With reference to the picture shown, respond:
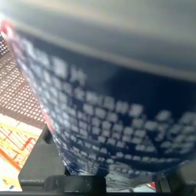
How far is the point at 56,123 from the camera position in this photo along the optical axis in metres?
0.052

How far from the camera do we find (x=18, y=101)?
0.502 m

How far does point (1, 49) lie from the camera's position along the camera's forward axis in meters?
0.636

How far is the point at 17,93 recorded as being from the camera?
0.522 metres

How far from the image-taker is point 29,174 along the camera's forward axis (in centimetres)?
7.1

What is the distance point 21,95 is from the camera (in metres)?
0.518

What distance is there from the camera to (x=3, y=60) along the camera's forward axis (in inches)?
24.11
